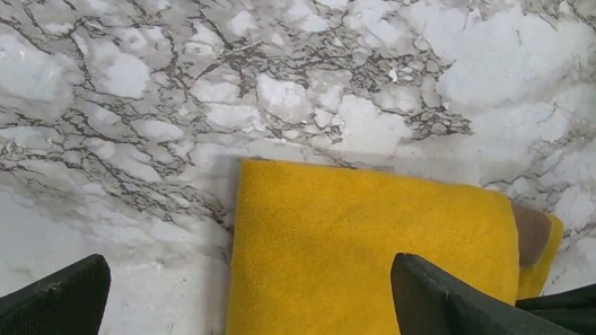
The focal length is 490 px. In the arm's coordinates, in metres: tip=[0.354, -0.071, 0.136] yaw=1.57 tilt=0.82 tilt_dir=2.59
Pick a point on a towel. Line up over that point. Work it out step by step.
Towel: pixel (326, 219)
Spot straight below the gripper: (139, 197)
Error right in the image ~ 0.099 m
Error up in the image ~ -0.017 m
Image right, in the arm's axes = (cos(yaw), sin(yaw)) = (cos(1.57), sin(1.57)) = (0.001, 1.000)
Image up, in the arm's axes = (-sin(yaw), cos(yaw)) = (-1.000, 0.001)
Move = error right * image right + error up * image up = 0.099 * (0.001, 1.000) + (-0.017) * (-1.000, 0.001) = (0.017, 0.099) m
Target = tip + move = (0.354, -0.071) + (0.017, 0.099) = (0.371, 0.028) m
Distance to move = sqrt(0.017**2 + 0.099**2) = 0.100 m
Lined up before the move (within 0.02 m)? 0.100 >= 0.02, so no
